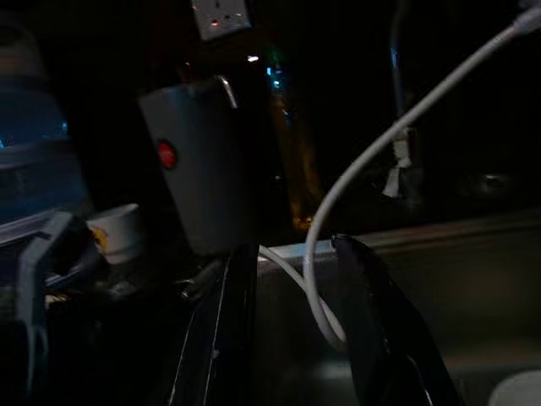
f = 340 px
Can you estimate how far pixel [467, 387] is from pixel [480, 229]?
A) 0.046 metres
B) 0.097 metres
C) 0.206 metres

C

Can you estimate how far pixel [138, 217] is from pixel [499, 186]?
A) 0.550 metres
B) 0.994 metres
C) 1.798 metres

A

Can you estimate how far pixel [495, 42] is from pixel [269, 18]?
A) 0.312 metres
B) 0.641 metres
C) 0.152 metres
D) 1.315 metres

A

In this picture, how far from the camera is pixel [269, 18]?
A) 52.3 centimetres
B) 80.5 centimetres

A

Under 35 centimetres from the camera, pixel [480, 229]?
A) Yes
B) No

B

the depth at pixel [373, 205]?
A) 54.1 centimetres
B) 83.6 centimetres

A

